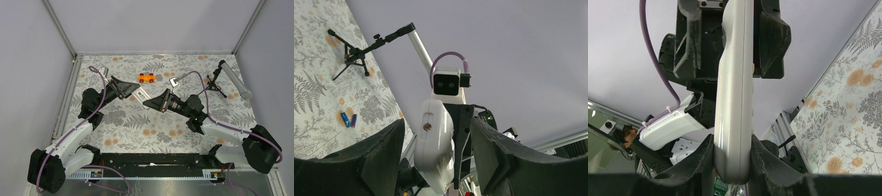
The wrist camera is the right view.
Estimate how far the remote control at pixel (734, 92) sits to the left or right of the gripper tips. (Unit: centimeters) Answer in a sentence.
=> Compared with the fingertips, the remote control at pixel (734, 92) sits off to the side by 0.2 cm right.
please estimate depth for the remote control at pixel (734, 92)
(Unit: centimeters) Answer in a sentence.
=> Along the camera's viewing axis, the remote control at pixel (734, 92) is 11.7 cm out.
